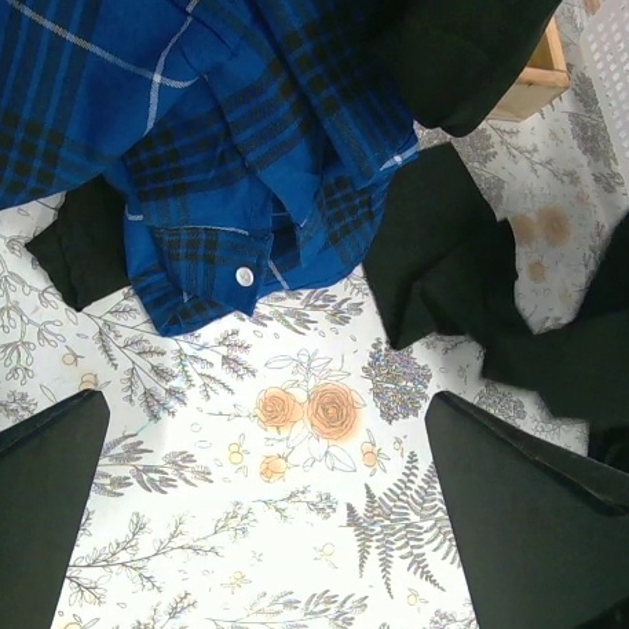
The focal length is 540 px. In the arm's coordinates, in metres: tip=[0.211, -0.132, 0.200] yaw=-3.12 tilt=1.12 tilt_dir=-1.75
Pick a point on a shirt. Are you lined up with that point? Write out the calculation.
Shirt: pixel (242, 123)
Going straight down, the gripper lands at: (151, 430)
Error right in the picture ~ 0.016 m
Error up in the picture ~ 0.137 m
Picture right, in the arm's axes = (cos(yaw), sin(yaw)) = (cos(-3.12), sin(-3.12)) = (-1.000, -0.022)
Picture up, in the arm's axes = (-sin(yaw), cos(yaw)) = (0.022, -1.000)
Move = error right * picture right + error up * picture up = 0.016 * (-1.000, -0.022) + 0.137 * (0.022, -1.000) = (-0.013, -0.137) m
Target = tip + move = (0.211, -0.132) + (-0.013, -0.137) = (0.198, -0.269) m
Distance to move = sqrt((-0.013)**2 + (-0.137)**2) = 0.138 m
Lined up (within 0.02 m)? 0.138 >= 0.02, so no
